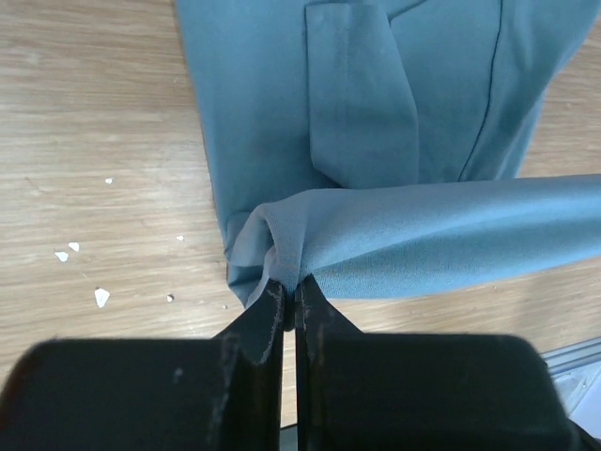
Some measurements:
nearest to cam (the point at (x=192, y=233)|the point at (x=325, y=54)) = the point at (x=325, y=54)
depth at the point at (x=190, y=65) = 20.6 centimeters
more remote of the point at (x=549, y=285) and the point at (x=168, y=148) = the point at (x=549, y=285)
